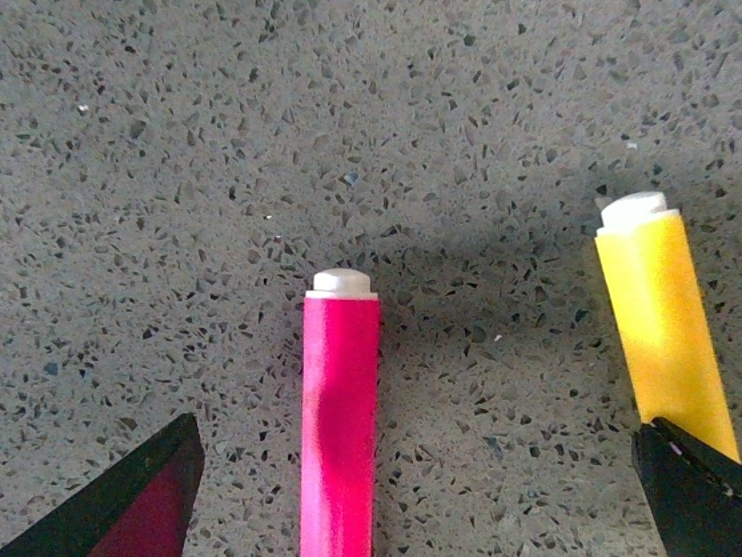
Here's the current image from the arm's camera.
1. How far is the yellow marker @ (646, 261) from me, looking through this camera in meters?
About 0.092 metres
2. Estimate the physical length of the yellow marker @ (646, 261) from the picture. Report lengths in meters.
About 0.044 metres
